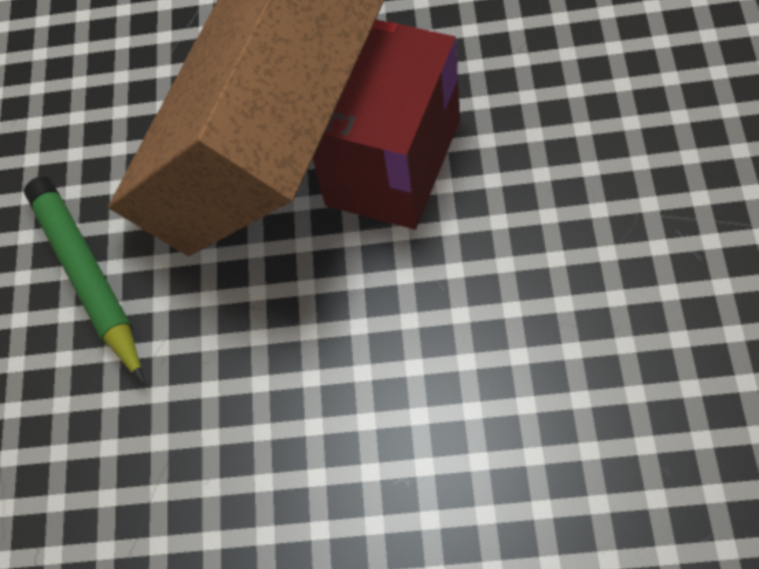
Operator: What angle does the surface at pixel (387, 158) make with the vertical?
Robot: 1 degree
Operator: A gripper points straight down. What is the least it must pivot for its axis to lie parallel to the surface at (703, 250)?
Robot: 90 degrees
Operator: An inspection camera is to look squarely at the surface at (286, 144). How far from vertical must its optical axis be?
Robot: 40 degrees
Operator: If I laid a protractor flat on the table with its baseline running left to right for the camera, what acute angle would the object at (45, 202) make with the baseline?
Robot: 59 degrees
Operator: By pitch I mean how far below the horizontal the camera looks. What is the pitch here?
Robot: 62 degrees
